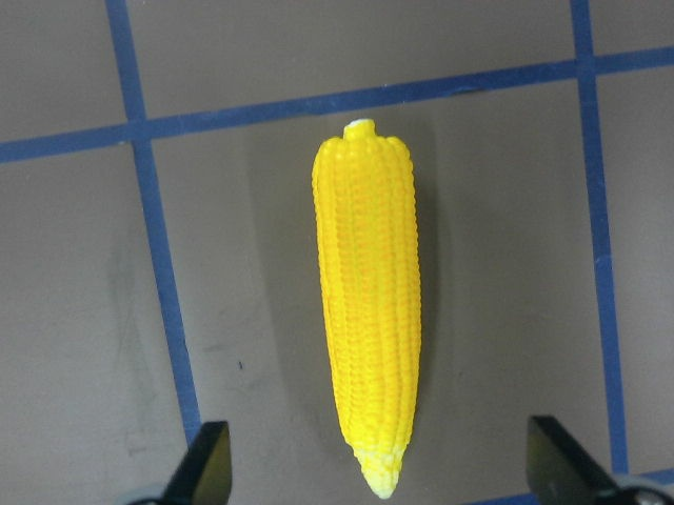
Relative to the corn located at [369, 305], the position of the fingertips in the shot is lower.
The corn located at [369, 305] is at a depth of 22.4 cm.
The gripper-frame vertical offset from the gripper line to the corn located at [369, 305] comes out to 2.7 cm up.
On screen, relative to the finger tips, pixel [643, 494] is lower.
